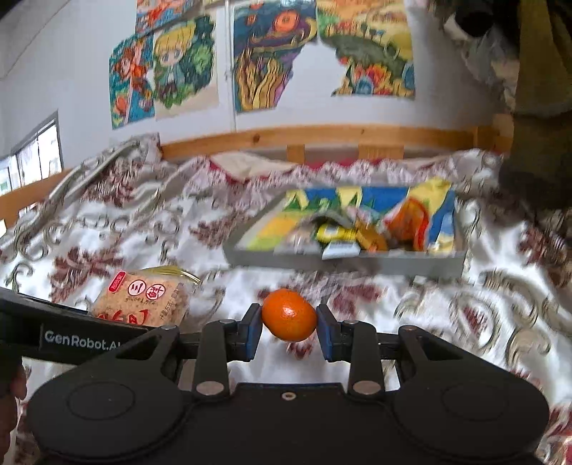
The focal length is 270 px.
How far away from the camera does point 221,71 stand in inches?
26.80

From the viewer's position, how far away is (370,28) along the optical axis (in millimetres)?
541

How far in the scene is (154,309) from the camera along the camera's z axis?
0.543 feet

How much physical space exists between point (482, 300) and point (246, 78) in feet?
2.61

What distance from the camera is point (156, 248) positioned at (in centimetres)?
45.6

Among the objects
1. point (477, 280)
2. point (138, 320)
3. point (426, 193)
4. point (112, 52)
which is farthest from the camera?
point (112, 52)

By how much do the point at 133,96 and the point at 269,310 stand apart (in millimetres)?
1040

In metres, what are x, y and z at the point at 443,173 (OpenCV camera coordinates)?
(0.346, -0.164, 0.515)

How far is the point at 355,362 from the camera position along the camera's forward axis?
6.9cm

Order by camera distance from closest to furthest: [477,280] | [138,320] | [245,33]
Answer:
1. [138,320]
2. [477,280]
3. [245,33]

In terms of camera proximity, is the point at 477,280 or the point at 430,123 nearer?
the point at 477,280

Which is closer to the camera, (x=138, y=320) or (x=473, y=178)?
(x=138, y=320)

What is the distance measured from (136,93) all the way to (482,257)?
1.12 metres

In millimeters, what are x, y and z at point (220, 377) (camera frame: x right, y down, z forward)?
(-18, 33, 60)

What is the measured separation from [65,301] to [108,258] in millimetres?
108

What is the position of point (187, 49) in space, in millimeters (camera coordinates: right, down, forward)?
(-338, -652, 660)

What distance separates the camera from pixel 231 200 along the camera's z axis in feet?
2.18

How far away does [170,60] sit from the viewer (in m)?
0.68

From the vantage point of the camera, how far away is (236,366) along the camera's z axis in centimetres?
22.1

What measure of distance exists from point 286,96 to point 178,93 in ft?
1.23

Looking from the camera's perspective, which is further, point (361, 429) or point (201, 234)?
point (201, 234)

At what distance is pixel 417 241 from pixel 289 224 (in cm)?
27.5

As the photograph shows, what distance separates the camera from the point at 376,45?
56.2 cm
